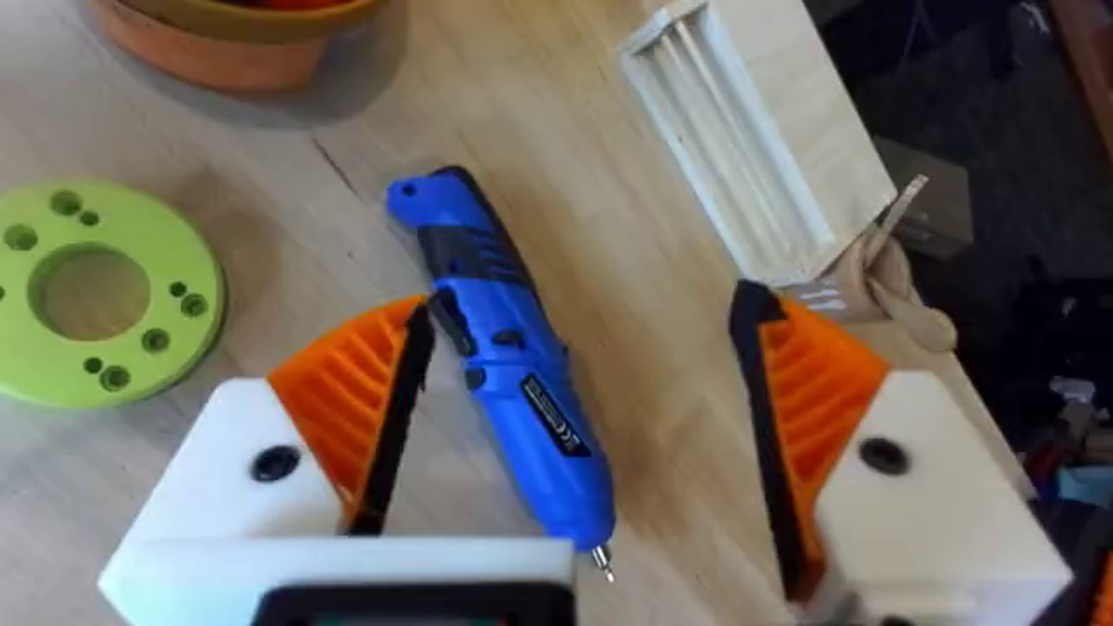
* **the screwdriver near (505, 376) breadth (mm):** 52
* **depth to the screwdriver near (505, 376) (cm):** 30.1
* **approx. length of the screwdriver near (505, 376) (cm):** 22.9
